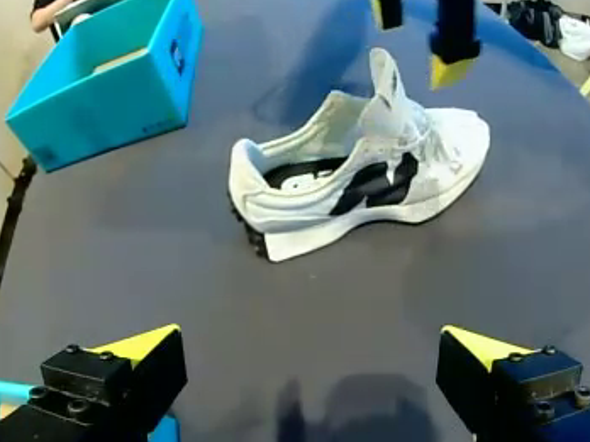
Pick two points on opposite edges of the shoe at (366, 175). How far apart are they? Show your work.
Physical span: about 13.8 cm
Edge pixels: (320, 107), (398, 222)
Span in the image = sqrt((398 - 320)^2 + (222 - 107)^2) = 139 px
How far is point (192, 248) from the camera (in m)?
0.39
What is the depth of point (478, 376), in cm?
7.6
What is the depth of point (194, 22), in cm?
66.4
